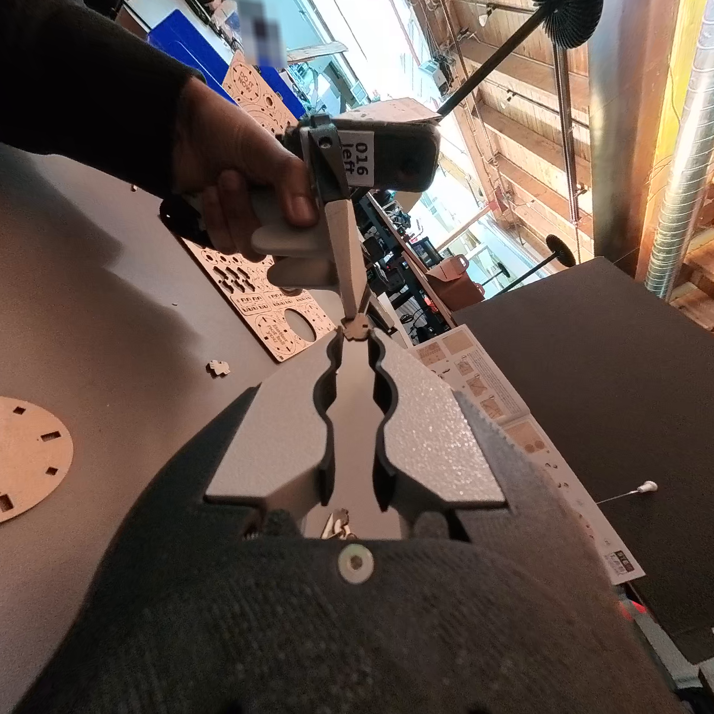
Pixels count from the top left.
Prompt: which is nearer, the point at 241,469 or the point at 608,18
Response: point at 241,469

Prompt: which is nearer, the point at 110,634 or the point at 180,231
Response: point at 110,634

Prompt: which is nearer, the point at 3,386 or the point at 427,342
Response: point at 3,386

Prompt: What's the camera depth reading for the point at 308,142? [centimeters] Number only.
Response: 18.5

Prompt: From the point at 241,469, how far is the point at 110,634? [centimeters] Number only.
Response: 3.1

